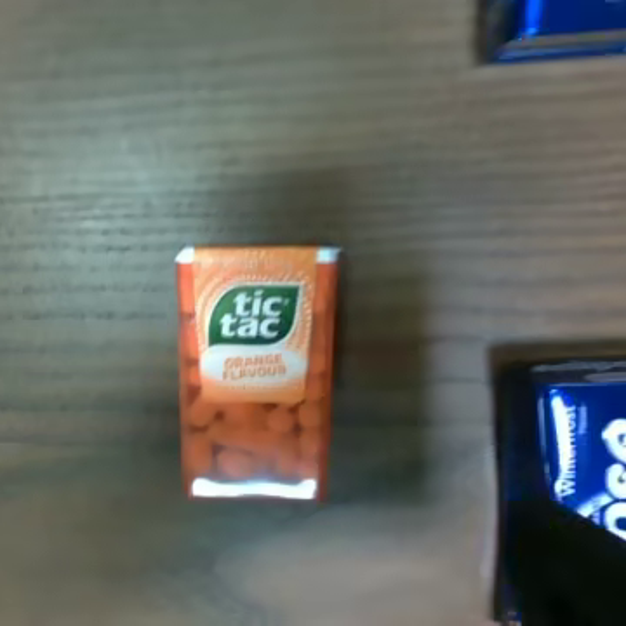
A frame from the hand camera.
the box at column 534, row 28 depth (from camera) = 11.9 cm
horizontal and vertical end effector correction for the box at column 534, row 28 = right: 6.0 cm, then up: 7.6 cm
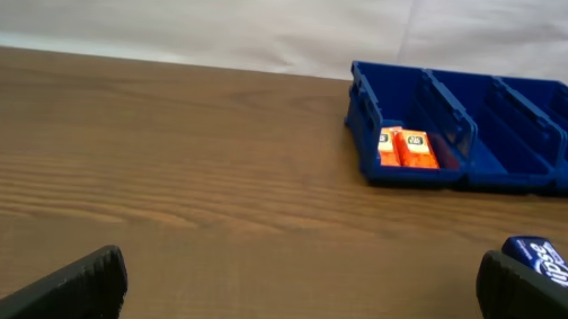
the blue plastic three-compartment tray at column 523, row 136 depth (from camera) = 42.0 cm
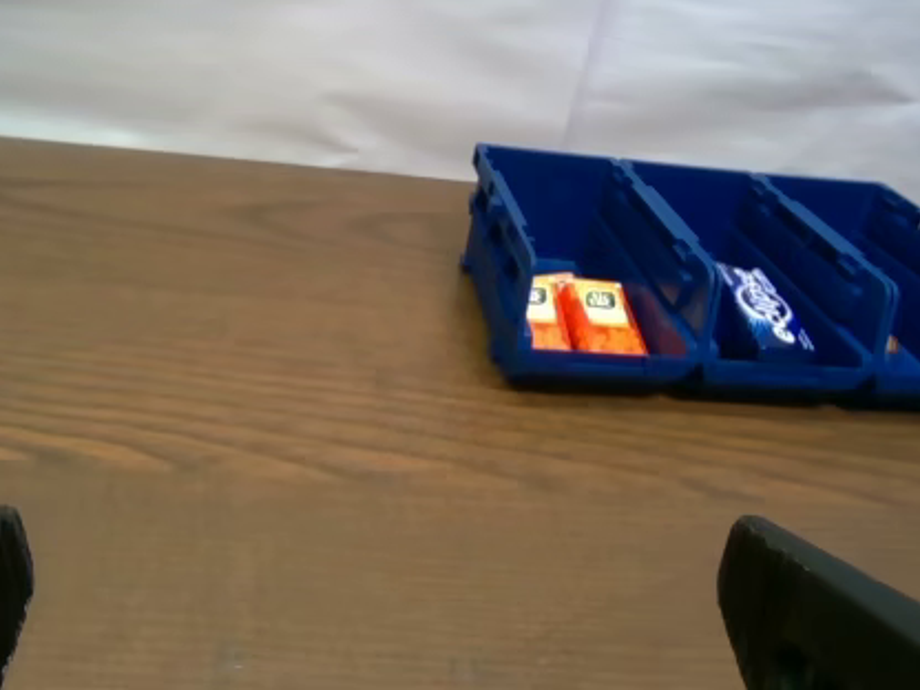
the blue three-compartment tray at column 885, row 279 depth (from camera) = 37.4 cm
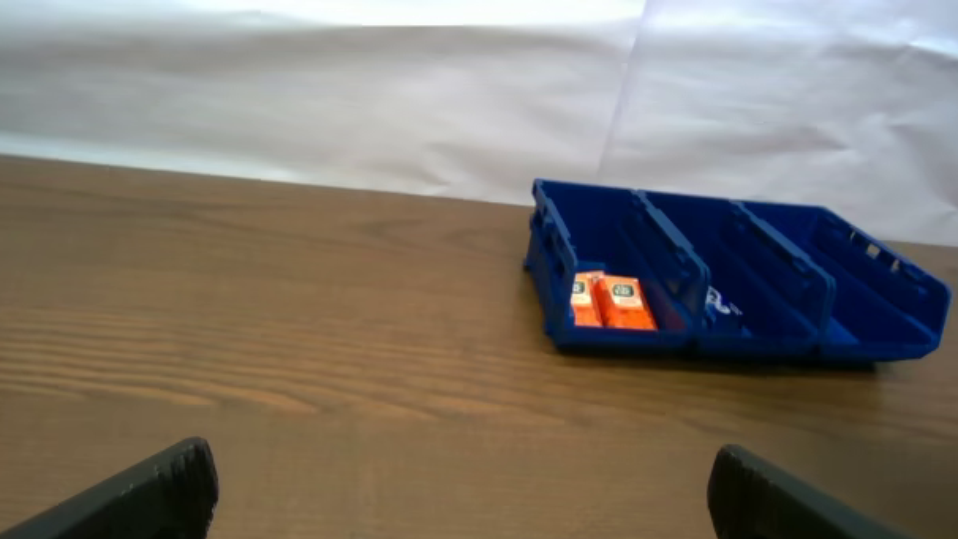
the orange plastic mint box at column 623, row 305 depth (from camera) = 40.0 cm
